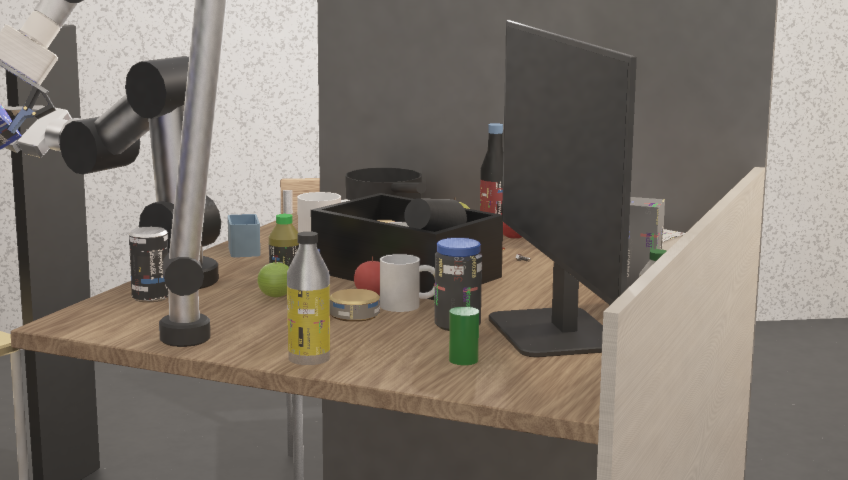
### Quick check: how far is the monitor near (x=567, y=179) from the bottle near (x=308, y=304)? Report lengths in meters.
0.44m.

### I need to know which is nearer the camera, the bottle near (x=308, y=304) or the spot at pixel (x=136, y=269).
The bottle near (x=308, y=304).

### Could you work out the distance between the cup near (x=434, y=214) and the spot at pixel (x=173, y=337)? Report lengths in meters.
0.56m.

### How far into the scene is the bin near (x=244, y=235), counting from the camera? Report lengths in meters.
2.65m.

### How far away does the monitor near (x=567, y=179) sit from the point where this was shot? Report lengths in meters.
2.08m.

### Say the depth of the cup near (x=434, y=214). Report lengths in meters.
2.44m.

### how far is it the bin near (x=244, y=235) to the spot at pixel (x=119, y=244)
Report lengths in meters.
2.47m.

